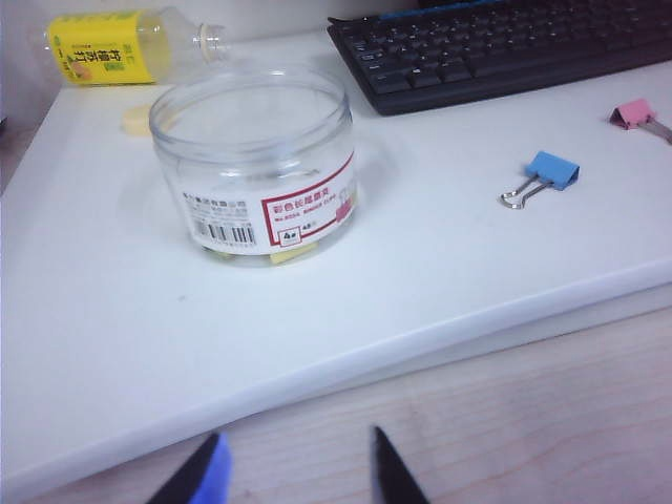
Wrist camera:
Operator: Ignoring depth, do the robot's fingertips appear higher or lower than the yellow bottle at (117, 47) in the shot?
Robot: lower
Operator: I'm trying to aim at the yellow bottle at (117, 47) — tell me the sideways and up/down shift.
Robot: 0.191 m left, 0.034 m up
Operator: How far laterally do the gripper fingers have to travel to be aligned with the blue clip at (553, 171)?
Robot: 0.127 m right
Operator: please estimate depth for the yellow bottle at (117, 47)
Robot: 0.414 m
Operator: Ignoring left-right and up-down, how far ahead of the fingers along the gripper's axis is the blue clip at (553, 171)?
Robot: 0.199 m
